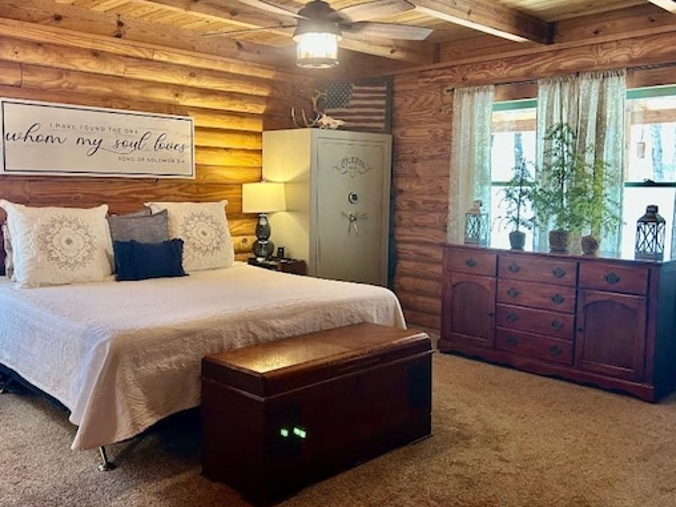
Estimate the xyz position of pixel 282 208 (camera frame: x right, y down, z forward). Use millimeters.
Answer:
(-448, -367, 5115)

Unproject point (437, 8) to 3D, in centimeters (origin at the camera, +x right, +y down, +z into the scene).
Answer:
(58, -143, 372)

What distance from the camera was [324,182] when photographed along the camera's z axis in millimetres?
5104

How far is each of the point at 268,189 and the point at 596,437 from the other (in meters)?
2.91

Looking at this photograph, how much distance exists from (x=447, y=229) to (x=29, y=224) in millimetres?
3135

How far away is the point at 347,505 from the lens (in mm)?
2484

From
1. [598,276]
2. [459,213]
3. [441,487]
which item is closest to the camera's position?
[441,487]

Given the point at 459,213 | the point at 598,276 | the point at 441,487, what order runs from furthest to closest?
the point at 459,213 > the point at 598,276 > the point at 441,487

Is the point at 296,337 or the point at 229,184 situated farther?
the point at 229,184

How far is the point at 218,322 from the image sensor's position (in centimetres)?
286

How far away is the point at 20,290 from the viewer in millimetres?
3416

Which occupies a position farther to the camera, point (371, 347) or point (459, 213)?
point (459, 213)

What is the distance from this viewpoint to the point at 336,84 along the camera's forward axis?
18.8 feet

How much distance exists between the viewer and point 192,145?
15.8ft

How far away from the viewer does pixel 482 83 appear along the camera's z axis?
499 cm

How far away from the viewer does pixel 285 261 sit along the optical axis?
16.3ft

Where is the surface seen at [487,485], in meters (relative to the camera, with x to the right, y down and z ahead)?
(0.62, 0.96, 2.69)

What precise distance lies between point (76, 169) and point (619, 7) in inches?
147

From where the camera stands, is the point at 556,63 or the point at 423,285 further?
the point at 423,285

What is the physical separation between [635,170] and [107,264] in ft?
11.6

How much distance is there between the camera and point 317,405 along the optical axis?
260 cm

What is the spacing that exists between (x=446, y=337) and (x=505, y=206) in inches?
44.7

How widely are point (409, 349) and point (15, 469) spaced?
1.83m
